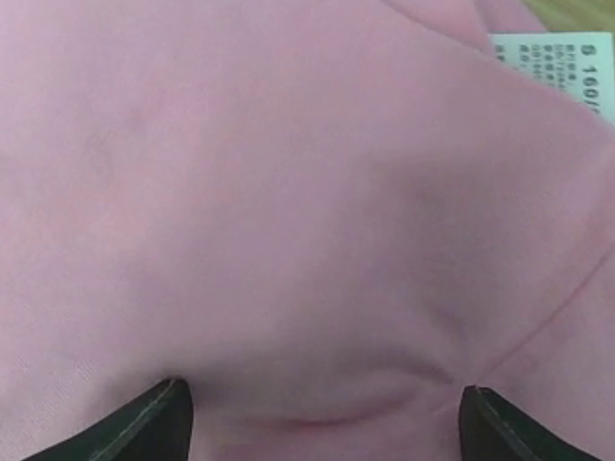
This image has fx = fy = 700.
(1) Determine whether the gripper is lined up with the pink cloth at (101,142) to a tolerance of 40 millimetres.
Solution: No
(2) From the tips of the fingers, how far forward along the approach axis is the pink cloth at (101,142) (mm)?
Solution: 50
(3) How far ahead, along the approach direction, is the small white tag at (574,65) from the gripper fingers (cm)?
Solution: 6.2
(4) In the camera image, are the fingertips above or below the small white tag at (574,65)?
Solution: Below
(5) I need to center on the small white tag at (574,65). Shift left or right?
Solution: right
